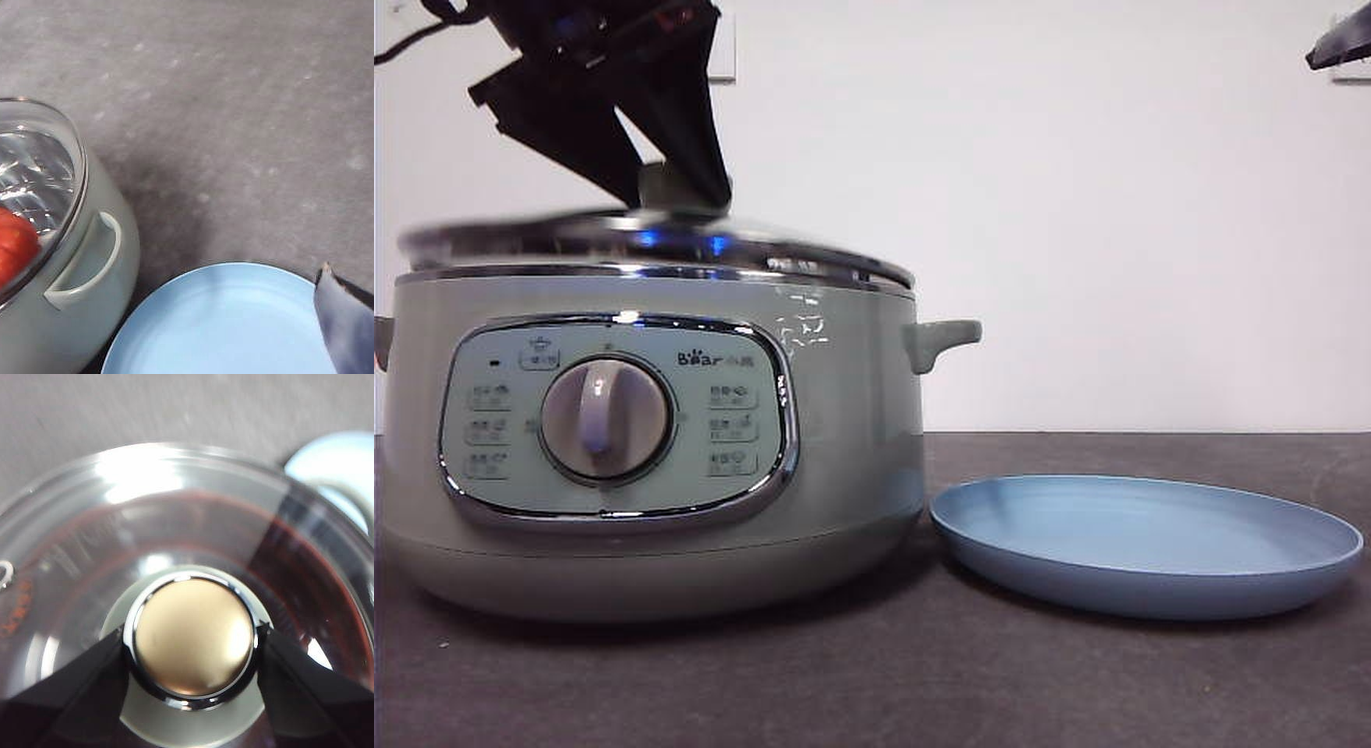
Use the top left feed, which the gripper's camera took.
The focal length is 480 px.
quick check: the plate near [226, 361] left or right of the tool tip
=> right
